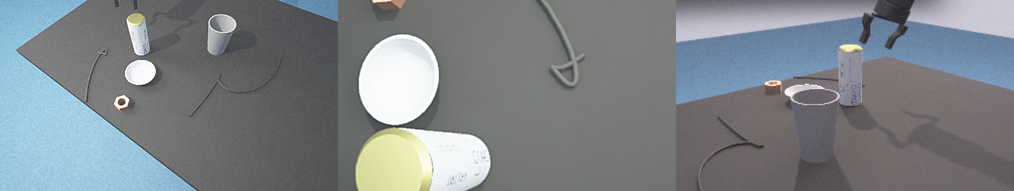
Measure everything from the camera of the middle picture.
**Question:** From the camera, how far is the can at (418,168)? Measure in centimeters. Answer in a sentence.
**Answer:** The can at (418,168) appears at a camera distance of 15.9 cm.

**Question:** Looking at this photo, what's the depth of the bowl at (399,79)? Measure in centimeters. Answer in a sentence.
**Answer:** By my estimate, the bowl at (399,79) is 31.9 cm from the camera.

**Question:** the depth at pixel (427,93)? Measure in centimeters. Answer in a sentence.
**Answer:** Pixel (427,93) sits 30.6 cm from the camera.

**Question:** Which one is less deep in the scene, pixel (674,22) or pixel (375,186)? Answer in a sentence.
**Answer:** For pixel (674,22) versus pixel (375,186), closer to the camera is pixel (375,186).

